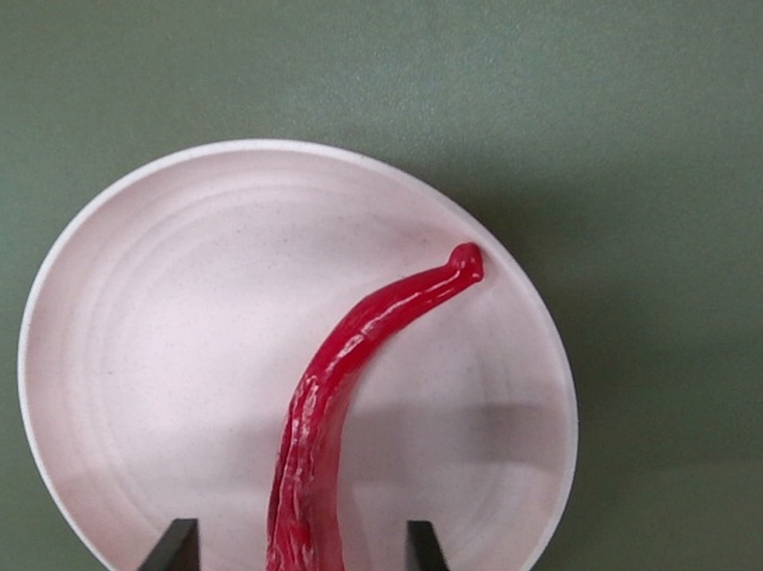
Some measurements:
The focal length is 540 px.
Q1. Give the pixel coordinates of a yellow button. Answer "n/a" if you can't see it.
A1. n/a

Q2. Determine the axial distance between the fingertips and the pink plate at <137, 351>. I need it in millimeters. Answer "n/a" if you can't see it.
A2. 41

Q3. Point to the glossy red chili pepper. Answer "n/a" if you can't see it.
A3. <331, 434>

